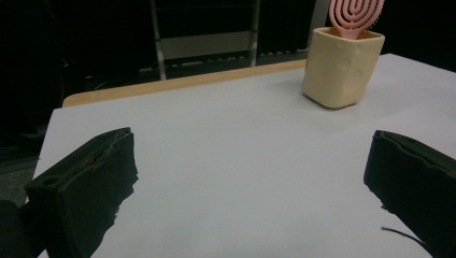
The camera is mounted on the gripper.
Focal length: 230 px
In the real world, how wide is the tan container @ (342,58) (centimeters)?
9.9 cm
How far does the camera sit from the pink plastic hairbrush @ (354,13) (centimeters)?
35.0 cm
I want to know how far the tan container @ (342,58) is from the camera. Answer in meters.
0.327 m
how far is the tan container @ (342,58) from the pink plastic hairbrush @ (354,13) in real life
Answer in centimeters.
8.5 cm
